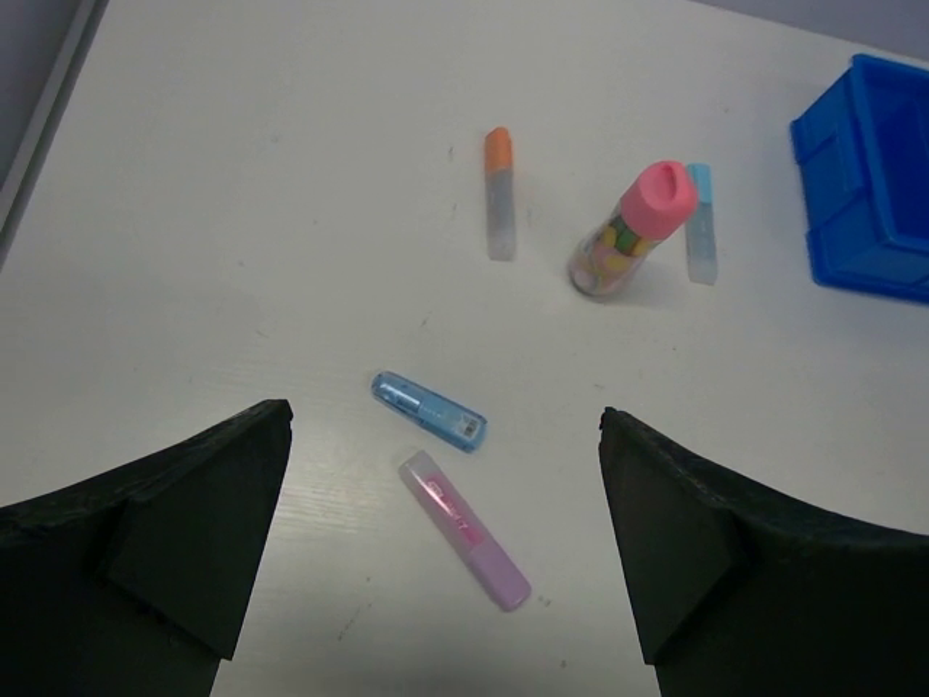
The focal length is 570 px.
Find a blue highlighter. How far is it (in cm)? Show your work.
Position in the image: (428, 411)
Edge pixels: (372, 383), (483, 438)
Apparent span = sqrt((483 - 372)^2 + (438 - 383)^2) = 124 px
Actual span ≈ 8.5 cm
Distance from the camera = focal length * actual span / apparent span = 570 * 8.5 / 124 = 39.1 cm
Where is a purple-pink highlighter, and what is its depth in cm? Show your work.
Position in the image: (466, 529)
Edge pixels: (408, 458), (520, 605)
Apparent span = sqrt((520 - 408)^2 + (605 - 458)^2) = 185 px
Actual span ≈ 11.8 cm
Distance from the camera = focal length * actual span / apparent span = 570 * 11.8 / 185 = 36.4 cm
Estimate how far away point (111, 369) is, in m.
0.37
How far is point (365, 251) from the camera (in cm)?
43.7
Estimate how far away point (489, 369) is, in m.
0.43
